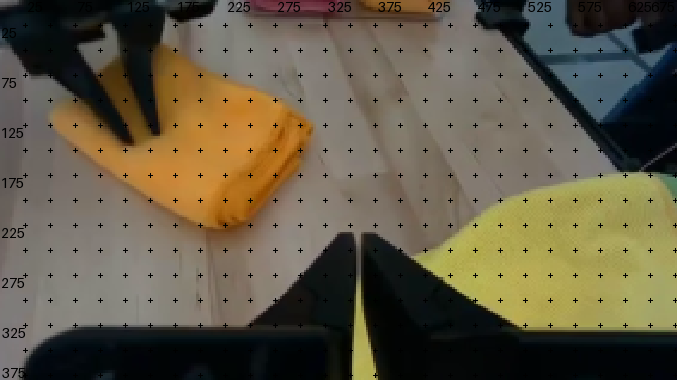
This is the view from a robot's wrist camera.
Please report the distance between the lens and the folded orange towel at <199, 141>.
25.7 cm
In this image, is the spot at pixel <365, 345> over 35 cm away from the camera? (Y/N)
N
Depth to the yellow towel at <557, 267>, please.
23.1 cm
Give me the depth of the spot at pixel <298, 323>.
6.0 cm
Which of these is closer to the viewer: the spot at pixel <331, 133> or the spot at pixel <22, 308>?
The spot at pixel <22, 308>
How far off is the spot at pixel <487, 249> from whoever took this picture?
23.0 cm
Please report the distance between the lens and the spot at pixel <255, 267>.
23.7 cm
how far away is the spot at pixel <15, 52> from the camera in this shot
21.2 cm
